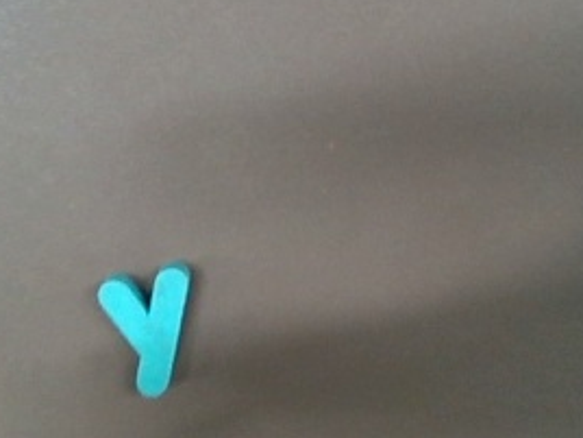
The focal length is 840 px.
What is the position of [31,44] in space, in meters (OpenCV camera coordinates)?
(-0.067, -0.045, 0.211)

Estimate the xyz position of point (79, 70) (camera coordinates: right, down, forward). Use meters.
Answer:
(-0.055, -0.038, 0.213)

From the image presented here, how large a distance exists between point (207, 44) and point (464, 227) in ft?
0.27

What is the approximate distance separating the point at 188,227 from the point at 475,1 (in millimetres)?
94

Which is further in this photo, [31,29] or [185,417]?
[185,417]

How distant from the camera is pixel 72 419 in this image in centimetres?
23.0

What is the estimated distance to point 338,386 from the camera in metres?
0.23

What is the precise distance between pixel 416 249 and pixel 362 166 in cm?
2.6

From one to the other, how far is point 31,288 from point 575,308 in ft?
0.47

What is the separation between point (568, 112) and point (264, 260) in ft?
0.29

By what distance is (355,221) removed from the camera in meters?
0.22

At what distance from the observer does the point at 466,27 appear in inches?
8.36

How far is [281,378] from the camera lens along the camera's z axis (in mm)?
229

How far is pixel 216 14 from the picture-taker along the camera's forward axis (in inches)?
8.29

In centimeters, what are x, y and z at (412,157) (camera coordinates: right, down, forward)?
(3.1, -1.6, 21.8)

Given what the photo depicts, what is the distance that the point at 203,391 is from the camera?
229mm

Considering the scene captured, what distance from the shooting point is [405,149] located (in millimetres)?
218

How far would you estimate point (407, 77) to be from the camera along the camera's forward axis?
21.4 centimetres
